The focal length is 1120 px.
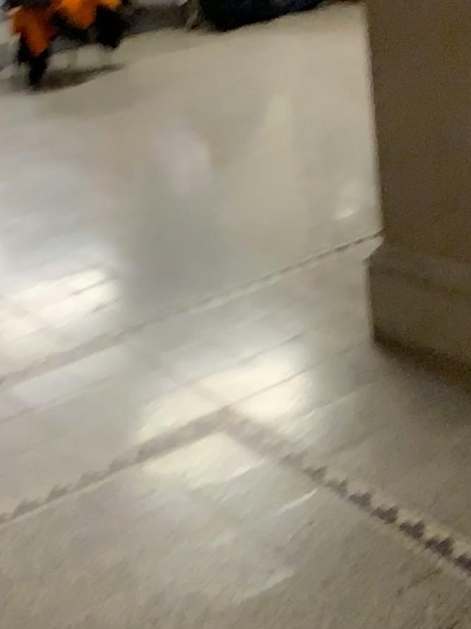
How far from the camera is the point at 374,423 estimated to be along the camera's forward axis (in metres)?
2.70

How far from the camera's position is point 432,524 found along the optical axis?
229 centimetres

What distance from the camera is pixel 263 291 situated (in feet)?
11.6

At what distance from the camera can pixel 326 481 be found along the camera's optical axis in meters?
2.49

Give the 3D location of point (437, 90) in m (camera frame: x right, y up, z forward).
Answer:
(0.49, 0.54, 2.73)

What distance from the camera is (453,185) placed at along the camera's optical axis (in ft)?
9.13

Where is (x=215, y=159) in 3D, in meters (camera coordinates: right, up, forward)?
(-0.09, 0.69, 4.99)

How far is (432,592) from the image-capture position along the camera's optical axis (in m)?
2.08

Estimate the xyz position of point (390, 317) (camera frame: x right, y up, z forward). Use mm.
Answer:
(424, -9, 3078)

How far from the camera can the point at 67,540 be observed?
94.7 inches

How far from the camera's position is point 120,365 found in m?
3.17

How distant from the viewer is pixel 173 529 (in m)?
2.39
